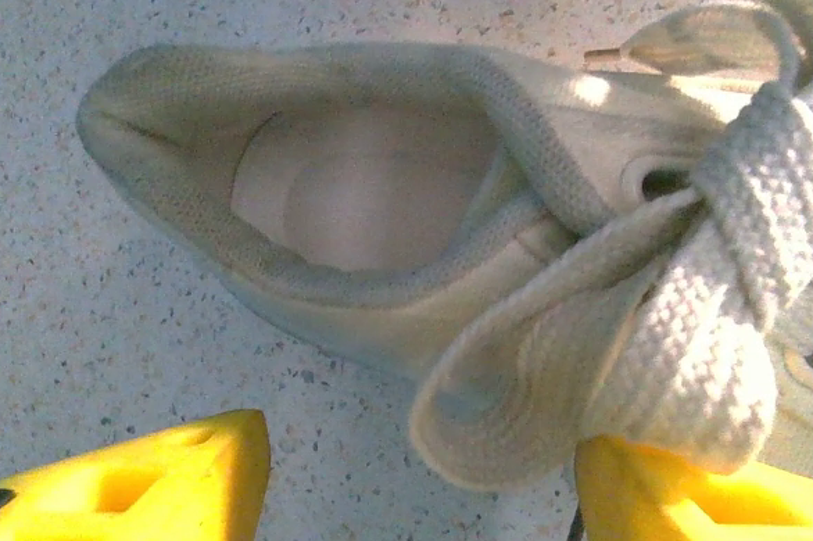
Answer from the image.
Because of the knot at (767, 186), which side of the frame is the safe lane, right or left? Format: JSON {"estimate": "left"}
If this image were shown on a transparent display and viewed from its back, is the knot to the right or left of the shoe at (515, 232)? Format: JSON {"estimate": "left"}
